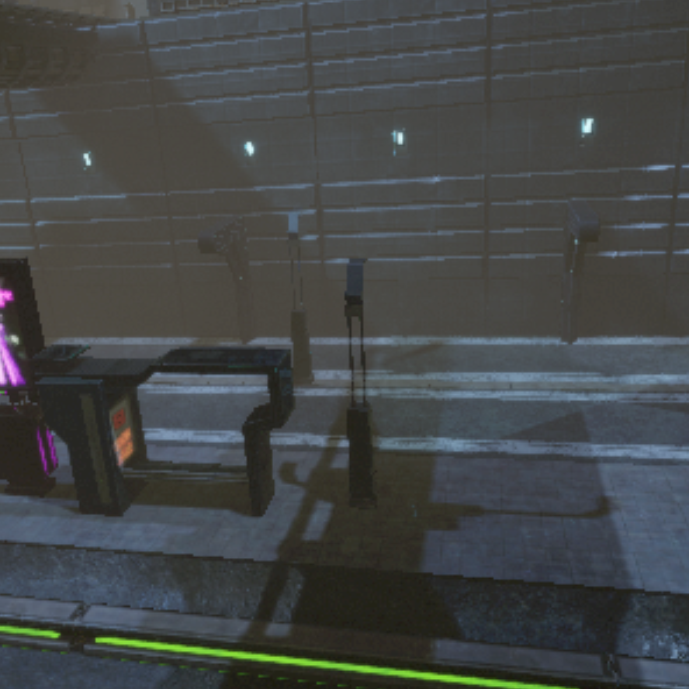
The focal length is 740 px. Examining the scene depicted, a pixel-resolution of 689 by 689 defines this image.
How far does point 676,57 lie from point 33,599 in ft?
78.4

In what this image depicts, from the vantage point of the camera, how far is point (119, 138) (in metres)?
28.2

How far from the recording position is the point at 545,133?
25.8m

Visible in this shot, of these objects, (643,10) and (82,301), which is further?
(82,301)

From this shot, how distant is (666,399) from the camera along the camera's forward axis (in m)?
22.3

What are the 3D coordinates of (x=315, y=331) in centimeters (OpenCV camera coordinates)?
(-126, -45, 2948)

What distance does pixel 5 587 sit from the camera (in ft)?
52.9

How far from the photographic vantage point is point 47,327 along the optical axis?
31.4 metres

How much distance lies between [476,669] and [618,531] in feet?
16.1

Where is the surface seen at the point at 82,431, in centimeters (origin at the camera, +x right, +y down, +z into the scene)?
(-609, 204, 1672)

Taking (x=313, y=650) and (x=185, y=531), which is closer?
(x=313, y=650)

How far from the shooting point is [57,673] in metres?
13.9

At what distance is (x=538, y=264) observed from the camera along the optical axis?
1064 inches

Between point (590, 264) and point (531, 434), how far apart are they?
28.9ft

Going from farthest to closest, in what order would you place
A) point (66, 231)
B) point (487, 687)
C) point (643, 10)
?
point (66, 231) → point (643, 10) → point (487, 687)

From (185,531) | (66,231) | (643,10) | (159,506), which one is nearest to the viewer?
(185,531)

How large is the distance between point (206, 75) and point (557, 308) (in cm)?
1518

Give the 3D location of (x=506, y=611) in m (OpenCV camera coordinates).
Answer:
(3.06, 5.17, 14.49)

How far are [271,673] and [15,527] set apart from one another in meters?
7.51

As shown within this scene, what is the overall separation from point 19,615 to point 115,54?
67.2ft

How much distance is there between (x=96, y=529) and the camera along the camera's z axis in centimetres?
1682

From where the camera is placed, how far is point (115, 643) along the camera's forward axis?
47.3 feet

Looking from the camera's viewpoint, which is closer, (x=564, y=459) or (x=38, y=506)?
(x=38, y=506)
